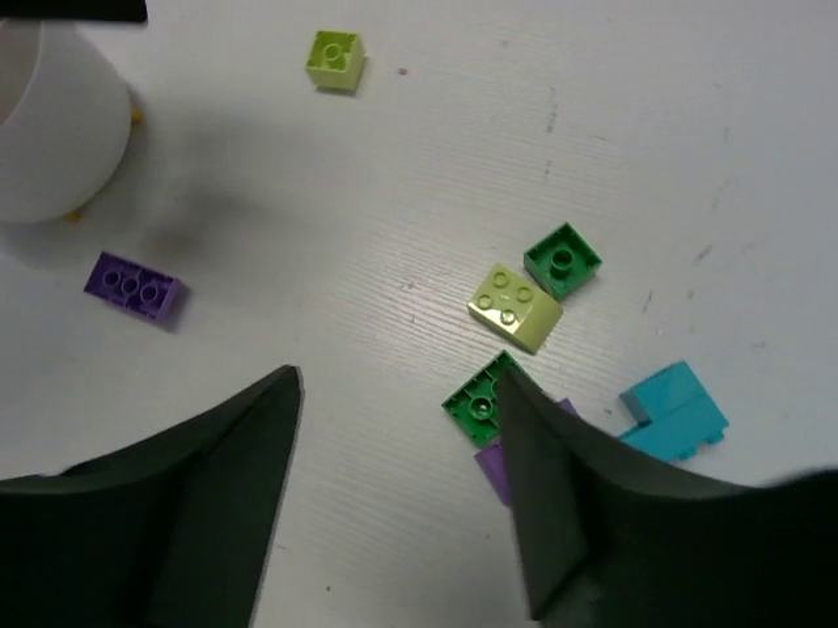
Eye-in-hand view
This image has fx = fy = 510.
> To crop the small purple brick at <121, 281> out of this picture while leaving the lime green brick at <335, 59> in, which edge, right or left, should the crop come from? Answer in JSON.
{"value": "left"}
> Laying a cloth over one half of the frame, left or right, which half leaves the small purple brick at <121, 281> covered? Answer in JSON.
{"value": "left"}
